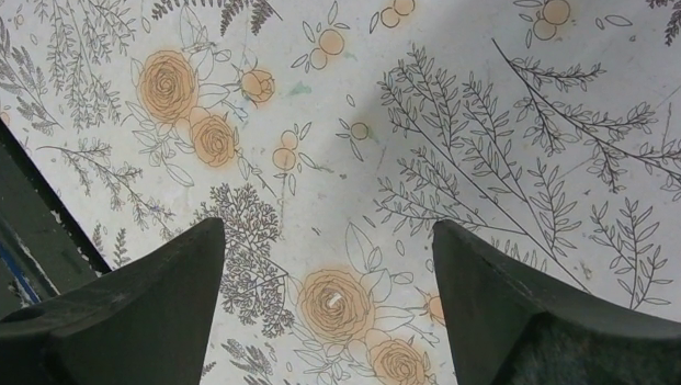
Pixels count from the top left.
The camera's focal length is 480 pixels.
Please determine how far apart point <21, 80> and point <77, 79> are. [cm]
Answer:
5.0 centimetres
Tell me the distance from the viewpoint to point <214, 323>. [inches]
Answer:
It's about 10.6 inches away.
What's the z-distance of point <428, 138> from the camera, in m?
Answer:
0.210 metres or so.
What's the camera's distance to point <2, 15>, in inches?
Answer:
11.4 inches from the camera.
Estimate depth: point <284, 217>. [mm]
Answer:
Somewhere near 242 millimetres.
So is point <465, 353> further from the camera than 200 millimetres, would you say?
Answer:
No
